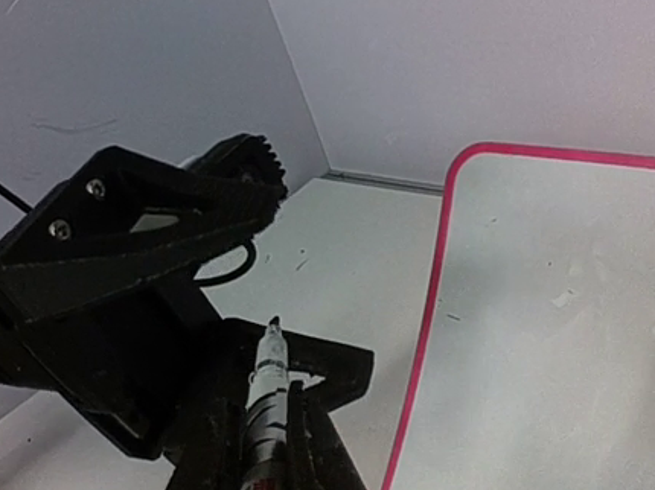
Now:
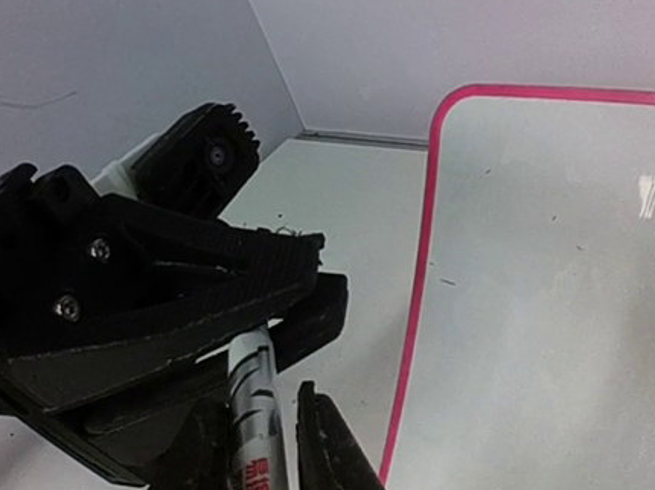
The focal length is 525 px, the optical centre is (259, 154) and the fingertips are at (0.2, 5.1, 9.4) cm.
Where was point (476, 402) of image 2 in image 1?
[475, 429]
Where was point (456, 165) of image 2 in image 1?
[467, 213]
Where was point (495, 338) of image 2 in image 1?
[494, 371]
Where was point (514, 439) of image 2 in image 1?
[514, 466]
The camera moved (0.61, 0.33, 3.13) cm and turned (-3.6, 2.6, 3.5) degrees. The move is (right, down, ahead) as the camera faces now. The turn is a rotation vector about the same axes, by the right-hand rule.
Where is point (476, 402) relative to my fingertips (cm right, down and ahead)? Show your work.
Same point in image 1: (475, 429)
Lens distortion: too large to triangulate
Depth by eye ~ 23.2 cm
Right of the camera ~ 11.0 cm
Down from the camera ~ 12.6 cm
From the fingertips = (right, down, depth) - fingertips = (11.0, 12.6, 23.2) - (0.2, 5.1, 9.4) = (10.8, 7.5, 13.8) cm
Would closing now pinch that exact spot? no
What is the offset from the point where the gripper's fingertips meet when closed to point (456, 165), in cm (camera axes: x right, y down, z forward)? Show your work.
Same point in image 1: (467, 213)
Lens distortion: too large to triangulate
Depth by eye ~ 24.7 cm
Right of the camera ~ 9.7 cm
Down from the camera ~ 0.5 cm
From the fingertips = (right, down, depth) - fingertips = (9.7, 0.5, 24.7) - (0.2, 5.1, 9.4) = (9.5, -4.6, 15.3) cm
Would closing now pinch that exact spot? no
